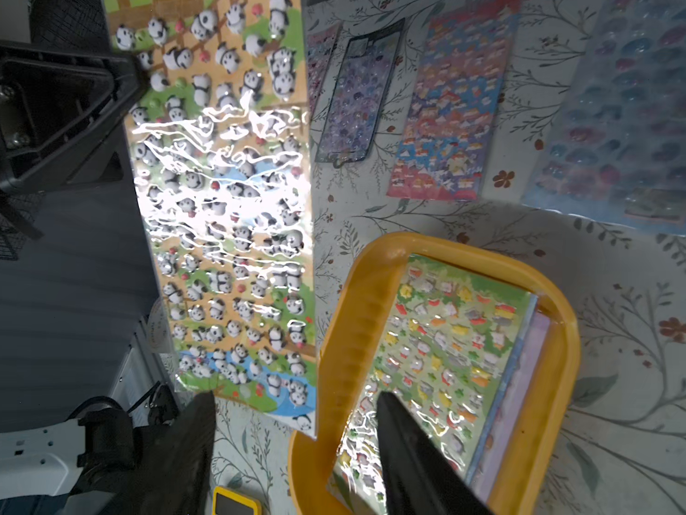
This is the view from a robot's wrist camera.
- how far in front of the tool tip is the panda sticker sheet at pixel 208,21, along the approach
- 8.3 cm
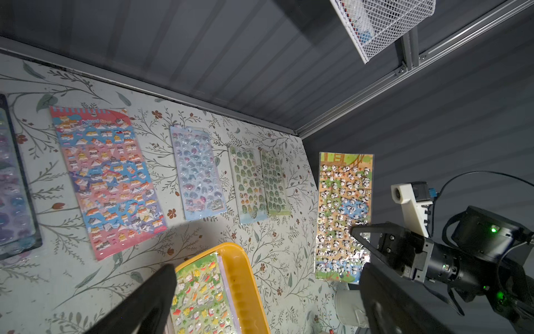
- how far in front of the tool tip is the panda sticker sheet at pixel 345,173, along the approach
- 23.6 cm
